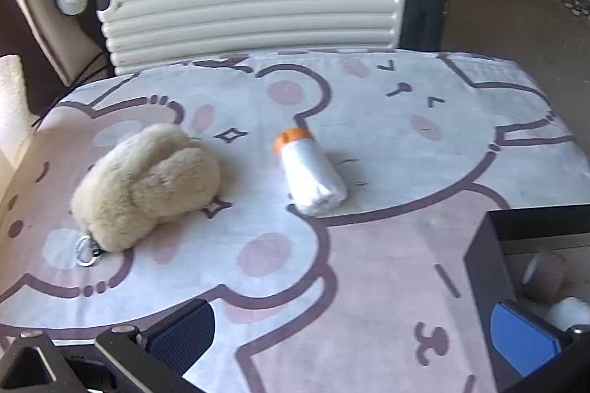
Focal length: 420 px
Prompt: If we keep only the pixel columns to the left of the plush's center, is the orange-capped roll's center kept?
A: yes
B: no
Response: B

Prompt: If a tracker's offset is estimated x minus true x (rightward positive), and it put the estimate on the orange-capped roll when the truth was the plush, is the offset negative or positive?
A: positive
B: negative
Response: A

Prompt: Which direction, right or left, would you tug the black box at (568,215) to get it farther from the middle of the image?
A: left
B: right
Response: B

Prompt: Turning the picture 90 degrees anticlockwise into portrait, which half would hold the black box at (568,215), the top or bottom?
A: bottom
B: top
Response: B

